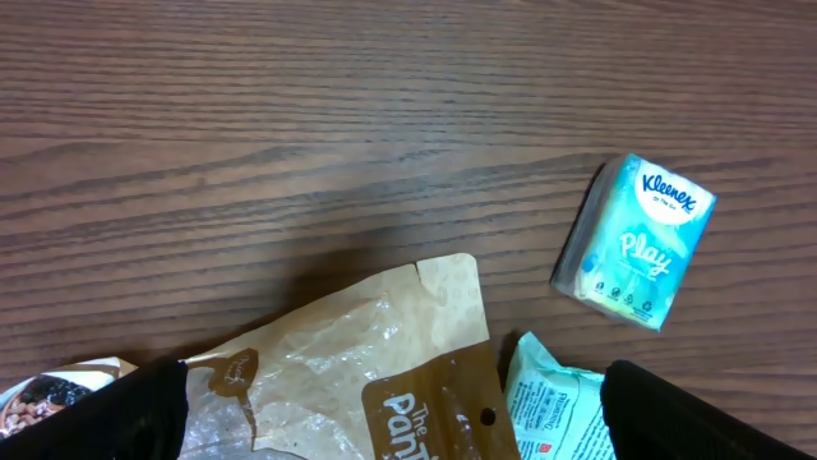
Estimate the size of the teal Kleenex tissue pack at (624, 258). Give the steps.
True size ≈ 7.4 cm
Endpoints: (601, 310), (664, 169)
Size in the image = sqrt((664 - 601)^2 + (310 - 169)^2) = 154 px
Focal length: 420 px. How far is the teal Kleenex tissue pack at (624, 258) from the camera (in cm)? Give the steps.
Depth = focal length * true size / size in the image = 420 * 7.4 / 154 = 20.2 cm
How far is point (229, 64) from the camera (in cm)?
21.0
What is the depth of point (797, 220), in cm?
23.0
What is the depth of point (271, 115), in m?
0.211
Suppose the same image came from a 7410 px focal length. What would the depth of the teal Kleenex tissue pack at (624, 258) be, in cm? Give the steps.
Depth = focal length * true size / size in the image = 7410 * 7.4 / 154 = 356.1 cm
